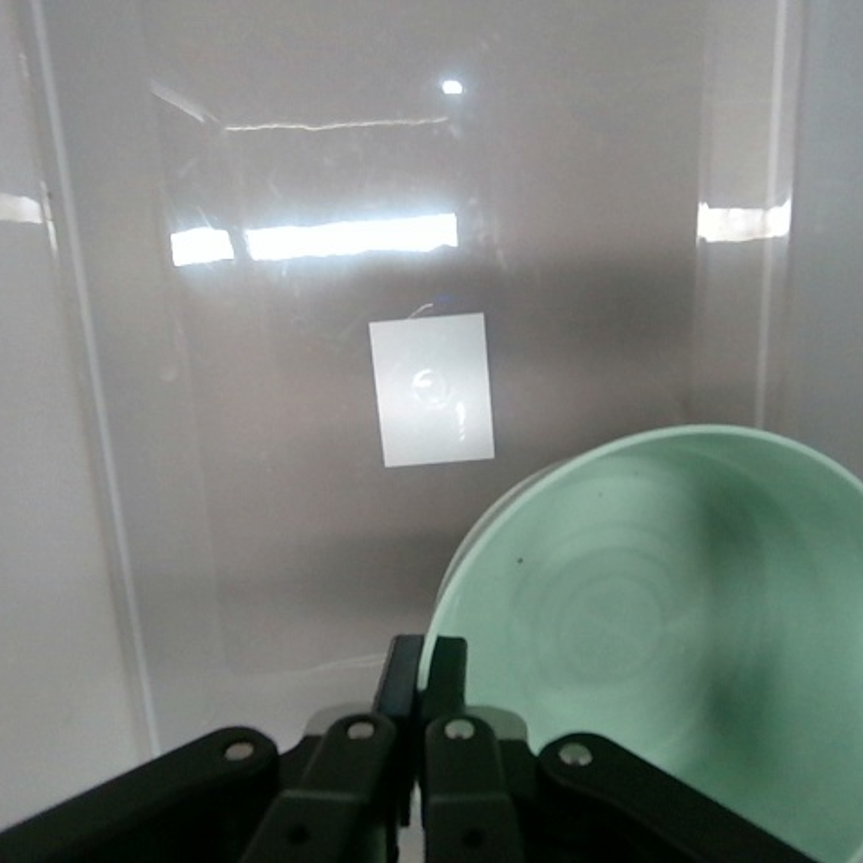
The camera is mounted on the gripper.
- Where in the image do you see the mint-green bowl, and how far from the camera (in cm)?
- (709, 630), 21 centimetres
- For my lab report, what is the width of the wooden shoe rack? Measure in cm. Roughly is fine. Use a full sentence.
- This photo doesn't show any wooden shoe rack.
